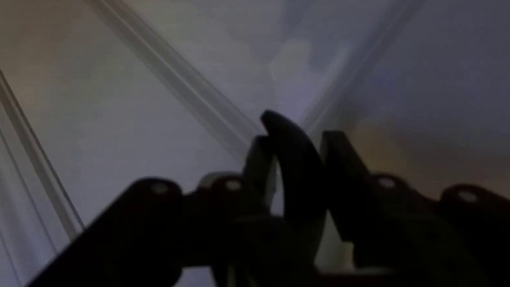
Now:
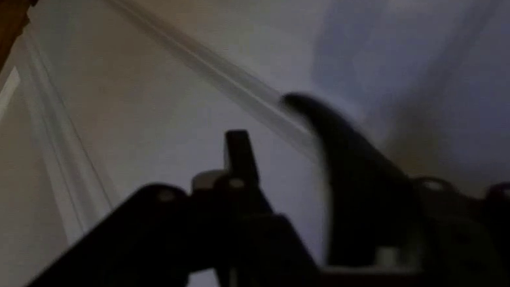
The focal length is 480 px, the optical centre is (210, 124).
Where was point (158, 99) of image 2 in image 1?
[59, 41]
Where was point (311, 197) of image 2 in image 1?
[205, 168]
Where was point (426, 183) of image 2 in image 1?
on the gripper
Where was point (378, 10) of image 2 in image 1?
out of view
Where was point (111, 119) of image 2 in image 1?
[9, 54]
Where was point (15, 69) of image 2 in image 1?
out of view
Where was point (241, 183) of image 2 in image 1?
on the gripper
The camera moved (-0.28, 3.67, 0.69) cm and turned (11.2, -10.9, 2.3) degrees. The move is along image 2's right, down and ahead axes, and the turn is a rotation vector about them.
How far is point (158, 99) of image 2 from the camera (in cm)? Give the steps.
Same point in image 1: (59, 41)
Lens distortion: small
Without the rotation = (59, 41) rotated by (-11.2, 10.9, -2.3) degrees = (155, 141)
Shift in y = 141 - 99 = 42 px
Pixels from centre = 141 - 124 = 17 px
Depth = (focal length * move down - pixels from centre * move ahead) / shift = (480 * 3.67 - 17 * 0.69) / 42 = (1761.6 - 11.73) / 42 = 1749.87 / 42 = 41.7 cm
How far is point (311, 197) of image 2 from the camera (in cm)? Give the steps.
Same point in image 1: (205, 168)
Lens distortion: small
Without the rotation = (205, 168) rotated by (-11.2, 10.9, -2.3) degrees = (303, 266)
Shift in y = 266 - 197 = 69 px
Pixels from centre = 266 - 124 = 142 px
Depth = (focal length * move down - pixels from centre * move ahead) / shift = (480 * 3.67 - 142 * 0.69) / 69 = (1761.6 - 97.98) / 69 = 1663.62 / 69 = 24.1 cm
